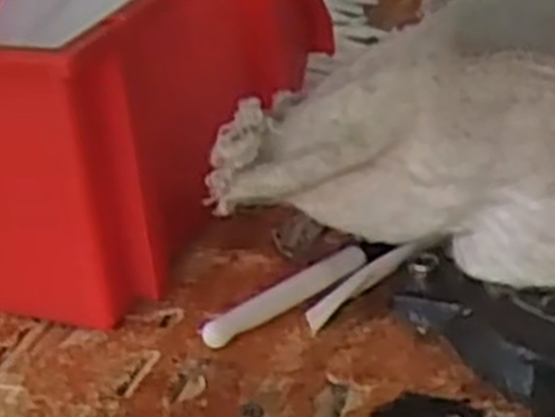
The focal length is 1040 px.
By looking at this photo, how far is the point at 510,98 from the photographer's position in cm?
30.5

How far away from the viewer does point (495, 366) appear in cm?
34.9

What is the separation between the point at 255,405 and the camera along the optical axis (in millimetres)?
344

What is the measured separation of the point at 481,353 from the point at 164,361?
10.9 centimetres

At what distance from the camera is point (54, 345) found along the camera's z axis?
383 mm

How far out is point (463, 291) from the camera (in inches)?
14.41

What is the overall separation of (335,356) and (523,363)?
63mm

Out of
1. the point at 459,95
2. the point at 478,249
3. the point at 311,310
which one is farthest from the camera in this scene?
the point at 311,310

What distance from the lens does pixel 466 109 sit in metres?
0.307

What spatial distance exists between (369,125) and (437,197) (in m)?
0.031

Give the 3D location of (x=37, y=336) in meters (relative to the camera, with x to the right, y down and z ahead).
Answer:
(-0.091, 0.049, 0.390)

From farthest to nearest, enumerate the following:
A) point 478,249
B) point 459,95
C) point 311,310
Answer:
point 311,310
point 478,249
point 459,95

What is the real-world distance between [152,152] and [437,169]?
0.121 meters

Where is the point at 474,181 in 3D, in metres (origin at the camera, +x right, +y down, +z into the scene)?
(0.059, -0.008, 0.321)

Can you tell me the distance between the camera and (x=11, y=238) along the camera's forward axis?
1.197 ft

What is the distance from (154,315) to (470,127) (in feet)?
0.489

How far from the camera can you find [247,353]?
367 millimetres

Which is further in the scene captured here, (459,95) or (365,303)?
(365,303)

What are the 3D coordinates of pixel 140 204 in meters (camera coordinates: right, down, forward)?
(-0.051, -0.001, 0.384)

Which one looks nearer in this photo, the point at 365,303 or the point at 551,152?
the point at 551,152

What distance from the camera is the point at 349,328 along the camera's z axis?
14.88 inches

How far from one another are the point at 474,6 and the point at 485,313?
0.331 feet
